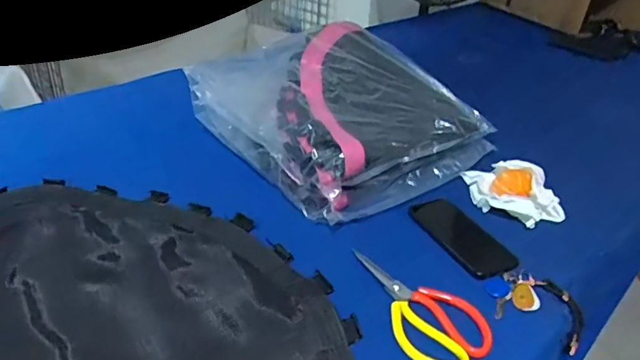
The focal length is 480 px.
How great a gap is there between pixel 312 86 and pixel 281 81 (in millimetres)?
83

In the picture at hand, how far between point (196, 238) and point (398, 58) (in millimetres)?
526

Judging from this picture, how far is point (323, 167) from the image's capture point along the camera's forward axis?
0.69 metres

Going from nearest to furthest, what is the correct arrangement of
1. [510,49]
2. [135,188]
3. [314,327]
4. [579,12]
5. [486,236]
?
1. [314,327]
2. [486,236]
3. [135,188]
4. [510,49]
5. [579,12]

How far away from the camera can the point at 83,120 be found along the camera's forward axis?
73.3 cm

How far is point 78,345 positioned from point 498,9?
2.04 metres

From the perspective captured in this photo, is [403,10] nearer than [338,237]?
No

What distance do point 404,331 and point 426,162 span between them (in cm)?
35.7

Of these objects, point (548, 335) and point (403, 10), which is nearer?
point (548, 335)

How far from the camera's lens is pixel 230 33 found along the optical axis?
93.24 inches

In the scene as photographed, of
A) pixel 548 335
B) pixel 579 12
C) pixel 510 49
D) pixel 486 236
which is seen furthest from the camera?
pixel 579 12

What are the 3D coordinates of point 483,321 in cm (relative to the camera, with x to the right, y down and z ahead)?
(19.2, 16.5, 56.7)

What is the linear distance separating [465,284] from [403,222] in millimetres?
144

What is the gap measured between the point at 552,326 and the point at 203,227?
0.48m

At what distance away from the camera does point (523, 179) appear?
76.9cm

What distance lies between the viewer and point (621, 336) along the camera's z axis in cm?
157.1

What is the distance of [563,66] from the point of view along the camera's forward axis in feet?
3.69

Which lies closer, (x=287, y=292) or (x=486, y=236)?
(x=287, y=292)

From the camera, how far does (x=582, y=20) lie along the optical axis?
175.4cm

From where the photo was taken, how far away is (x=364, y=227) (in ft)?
2.37

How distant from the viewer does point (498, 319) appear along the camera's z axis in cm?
57.7

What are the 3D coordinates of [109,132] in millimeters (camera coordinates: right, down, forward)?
(-324, -72, 745)

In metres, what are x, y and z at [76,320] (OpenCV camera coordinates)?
(-0.275, 0.159, 0.548)
